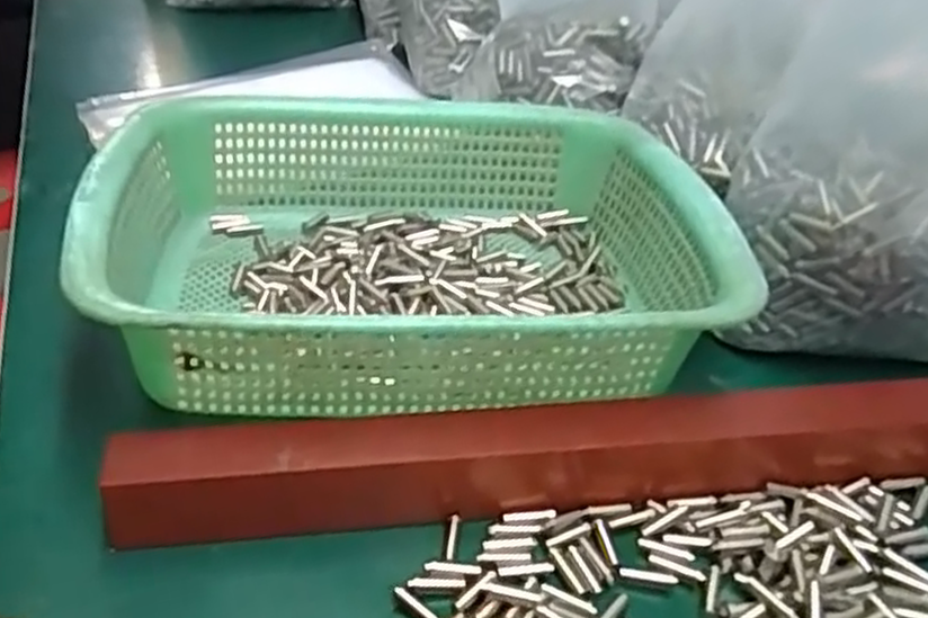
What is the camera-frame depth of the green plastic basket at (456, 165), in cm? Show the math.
Edge pixels: (59, 263), (759, 263)
Real size parallel to the image plane ≈ 35.8 cm
Apparent size = 759 − 59 = 700 px
Focal length ≈ 840 px
Distance = focal length × real size ÷ apparent size = 840 × 35.8 ÷ 700 = 43.0 cm
